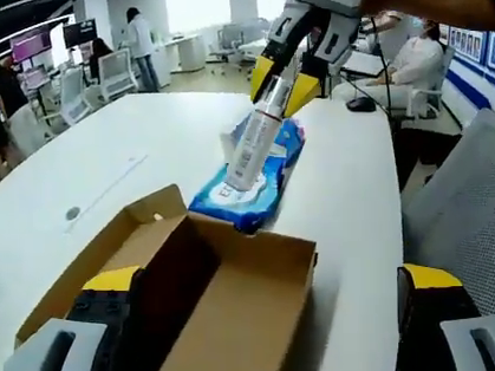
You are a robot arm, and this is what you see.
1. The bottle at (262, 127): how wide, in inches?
1.2 inches
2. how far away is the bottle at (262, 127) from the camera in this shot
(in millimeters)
237 millimeters
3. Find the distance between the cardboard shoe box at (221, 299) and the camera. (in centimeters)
26.7 centimeters
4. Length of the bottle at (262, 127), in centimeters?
12.0 centimeters
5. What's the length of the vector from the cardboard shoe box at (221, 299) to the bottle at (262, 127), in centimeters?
21.1 centimeters
